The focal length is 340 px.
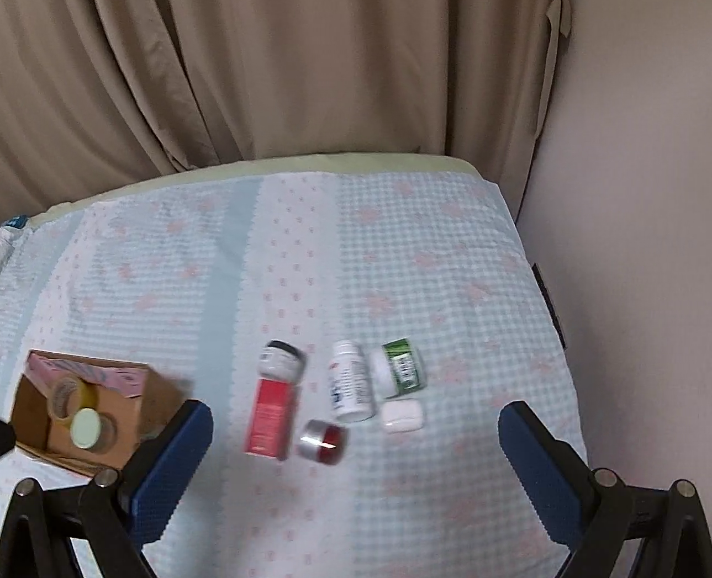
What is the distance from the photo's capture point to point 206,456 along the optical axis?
37.3 centimetres

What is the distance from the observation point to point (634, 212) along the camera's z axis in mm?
384

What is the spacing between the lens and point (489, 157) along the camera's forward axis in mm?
777

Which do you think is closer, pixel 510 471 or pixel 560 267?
pixel 510 471

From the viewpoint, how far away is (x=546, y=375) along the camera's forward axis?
1.368 ft

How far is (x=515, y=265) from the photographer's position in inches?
21.38

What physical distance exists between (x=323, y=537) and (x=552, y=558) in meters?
0.291

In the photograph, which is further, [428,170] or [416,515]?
[428,170]

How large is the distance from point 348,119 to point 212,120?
36.8 centimetres

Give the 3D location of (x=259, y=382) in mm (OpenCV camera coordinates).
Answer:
(-131, 126, 435)

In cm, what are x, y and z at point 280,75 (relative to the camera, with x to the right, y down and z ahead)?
(-15.2, -44.1, 58.3)

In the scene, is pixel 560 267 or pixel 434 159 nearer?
pixel 560 267

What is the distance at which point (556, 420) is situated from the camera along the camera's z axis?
37.6 cm

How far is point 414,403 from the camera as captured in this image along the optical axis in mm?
398

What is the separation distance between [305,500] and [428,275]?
37.2 centimetres

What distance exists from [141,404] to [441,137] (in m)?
0.791

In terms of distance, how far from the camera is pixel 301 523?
324 mm

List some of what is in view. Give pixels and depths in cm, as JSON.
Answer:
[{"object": "white bottle", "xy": [351, 388], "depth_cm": 38.7}, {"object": "black-capped jar", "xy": [281, 358], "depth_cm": 40.9}, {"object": "small white case", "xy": [401, 415], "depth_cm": 39.1}, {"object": "green-labelled jar", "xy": [399, 369], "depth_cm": 38.5}, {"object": "red carton", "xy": [270, 416], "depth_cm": 37.3}, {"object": "small silver-and-red tin", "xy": [324, 443], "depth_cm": 34.9}]
